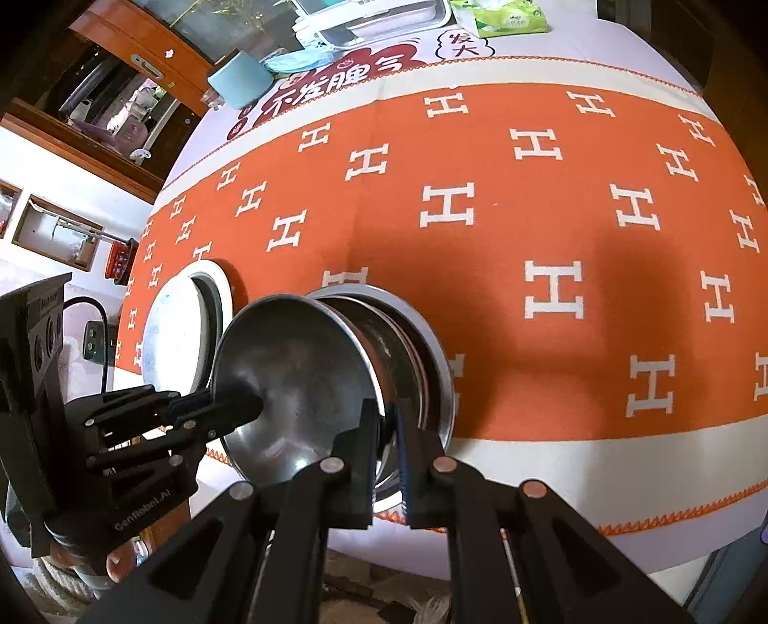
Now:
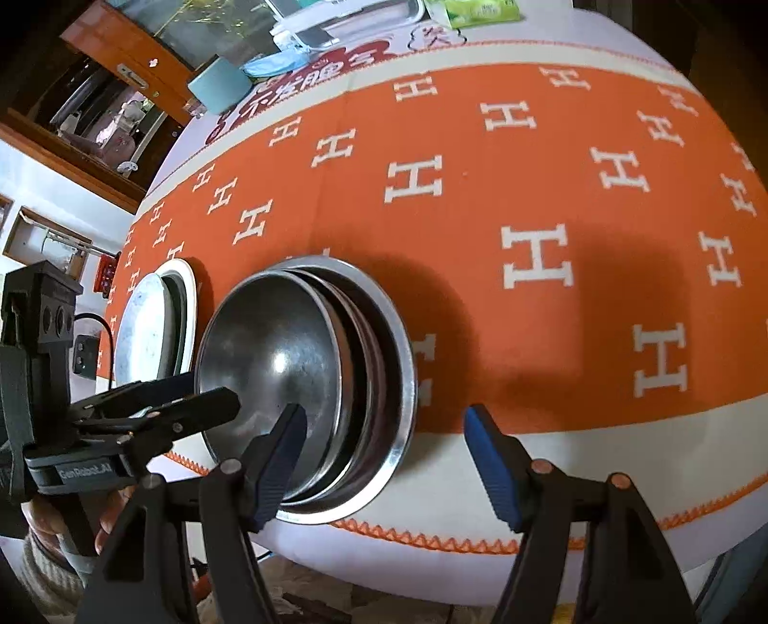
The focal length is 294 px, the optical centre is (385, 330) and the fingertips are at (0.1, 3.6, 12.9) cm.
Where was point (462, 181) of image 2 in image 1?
[492, 211]
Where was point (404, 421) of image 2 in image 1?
[444, 427]
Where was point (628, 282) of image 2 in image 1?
[631, 316]
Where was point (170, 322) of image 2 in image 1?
[206, 325]
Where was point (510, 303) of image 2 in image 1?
[529, 331]
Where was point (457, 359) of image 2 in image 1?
[482, 377]
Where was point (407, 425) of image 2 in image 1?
[446, 430]
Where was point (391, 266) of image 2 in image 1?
[427, 290]
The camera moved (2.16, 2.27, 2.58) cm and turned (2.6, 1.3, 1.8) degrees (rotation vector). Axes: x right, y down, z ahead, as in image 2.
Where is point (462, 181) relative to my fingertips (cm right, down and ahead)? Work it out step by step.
In image 1: (492, 211)
Lens distortion: too large to triangulate
Depth ≈ 19.6 cm
Right of the camera ≈ 5.8 cm
Down from the camera ≈ -11.3 cm
Offset = (right, down, depth) - fingertips = (5.8, -11.3, 19.6) - (0.1, 3.6, 12.9) = (5.7, -14.9, 6.7) cm
Is that point where the fingertips would close? no
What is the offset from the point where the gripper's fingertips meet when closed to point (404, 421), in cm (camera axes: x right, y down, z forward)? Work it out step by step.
In image 1: (444, 427)
Lens distortion: too large to triangulate
Depth ≈ 12.2 cm
Right of the camera = (x - centre x) * depth / focal length = (404 - 385) * 12.2 / 294 = 0.8 cm
Down from the camera = (y - centre y) * depth / focal length = (421 - 330) * 12.2 / 294 = 3.8 cm
Offset = (right, down, depth) - fingertips = (0.8, 3.8, 12.2) - (0.1, 3.6, 12.9) = (0.7, 0.2, -0.7) cm
Is that point where the fingertips would close? yes
